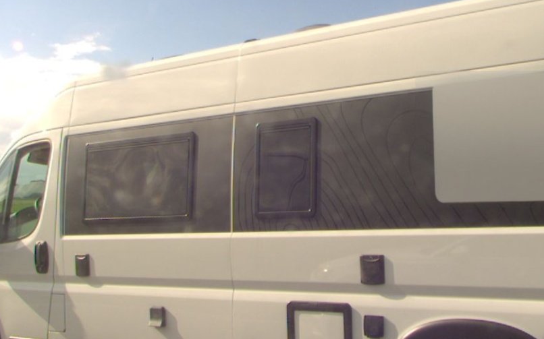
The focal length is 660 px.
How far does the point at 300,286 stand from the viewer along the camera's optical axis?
11.6 ft

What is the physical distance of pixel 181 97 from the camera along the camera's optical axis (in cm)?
413

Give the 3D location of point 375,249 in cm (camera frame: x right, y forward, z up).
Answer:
(52, 330, -39)

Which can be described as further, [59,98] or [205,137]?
[59,98]

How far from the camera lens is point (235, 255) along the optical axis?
3.77 m

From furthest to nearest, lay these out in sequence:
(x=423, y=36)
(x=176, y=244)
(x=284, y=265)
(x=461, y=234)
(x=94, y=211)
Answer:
(x=94, y=211)
(x=176, y=244)
(x=284, y=265)
(x=423, y=36)
(x=461, y=234)

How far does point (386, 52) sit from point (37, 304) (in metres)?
2.94

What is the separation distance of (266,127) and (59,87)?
70.9 inches

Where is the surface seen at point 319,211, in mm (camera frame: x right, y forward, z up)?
(247, 3483, -217)

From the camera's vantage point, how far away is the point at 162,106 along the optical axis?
4.20m

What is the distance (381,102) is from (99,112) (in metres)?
2.05

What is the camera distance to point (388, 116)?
3356 mm

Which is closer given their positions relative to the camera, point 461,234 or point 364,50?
point 461,234

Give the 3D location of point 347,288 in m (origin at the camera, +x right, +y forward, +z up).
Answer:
(0.39, 3.39, -0.59)

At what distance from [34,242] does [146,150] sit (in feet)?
3.90

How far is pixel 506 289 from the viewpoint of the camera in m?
2.97

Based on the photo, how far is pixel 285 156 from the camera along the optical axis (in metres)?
3.94

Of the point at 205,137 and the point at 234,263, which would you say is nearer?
the point at 234,263

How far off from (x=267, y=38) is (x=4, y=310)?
109 inches

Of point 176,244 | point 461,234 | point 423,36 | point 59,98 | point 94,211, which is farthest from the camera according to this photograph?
point 59,98

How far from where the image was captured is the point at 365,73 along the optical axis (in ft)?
11.4

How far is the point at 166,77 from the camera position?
4.24 metres

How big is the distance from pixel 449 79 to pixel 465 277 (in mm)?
922
